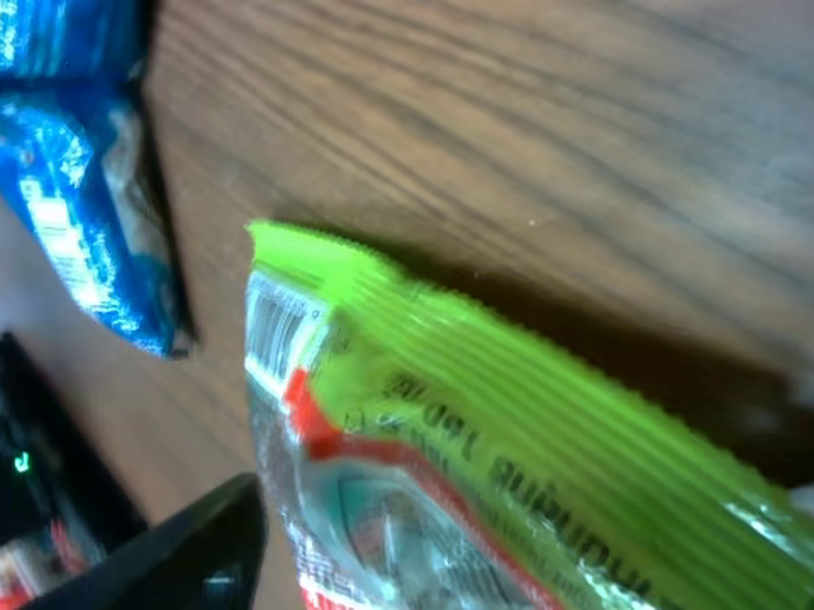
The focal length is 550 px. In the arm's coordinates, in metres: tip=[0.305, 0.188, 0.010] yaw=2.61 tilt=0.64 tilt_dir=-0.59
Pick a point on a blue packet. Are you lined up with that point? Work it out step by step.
Blue packet: pixel (60, 136)
Spot straight below the gripper: (467, 504)
Error right in the picture ≈ -0.157 m
Error up in the picture ≈ 0.052 m
Picture right, in the arm's axes = (cos(yaw), sin(yaw)) = (cos(2.61), sin(2.61)) = (-0.862, 0.507)
Picture up, in the arm's axes = (-sin(yaw), cos(yaw)) = (-0.507, -0.862)
Move = error right × picture right + error up × picture up = -0.157 × (-0.862, 0.507) + 0.052 × (-0.507, -0.862) = (0.109, -0.124) m
Goal = tip + move = (0.305, 0.188) + (0.109, -0.124) = (0.414, 0.064) m
Length of the move = √(0.109² + (-0.124)²) = 0.165 m
Lined up (within 0.02 m)? 0.165 ≥ 0.02, so no
